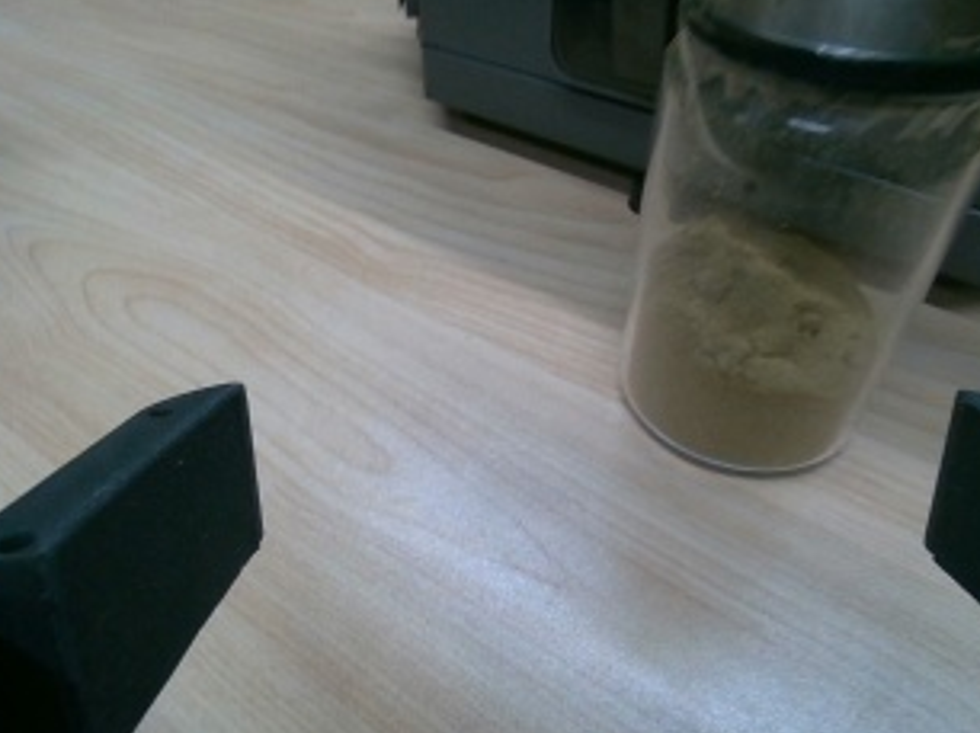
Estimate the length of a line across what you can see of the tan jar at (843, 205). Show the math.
Real size ≈ 7.3 cm
Endpoints: (654, 140), (948, 242)
Size in pixels = √((948 − 654)² + (242 − 140)²) = 311 px
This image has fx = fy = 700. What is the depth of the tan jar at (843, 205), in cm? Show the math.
Distance = focal length × real size / size in pixels = 700 × 7.3 / 311 = 16.4 cm
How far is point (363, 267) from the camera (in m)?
0.29
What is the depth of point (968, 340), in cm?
27.0
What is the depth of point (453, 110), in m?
0.42
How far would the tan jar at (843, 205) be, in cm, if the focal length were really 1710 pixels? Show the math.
Distance = focal length × real size / size in pixels = 1710 × 7.3 / 311 = 40.1 cm
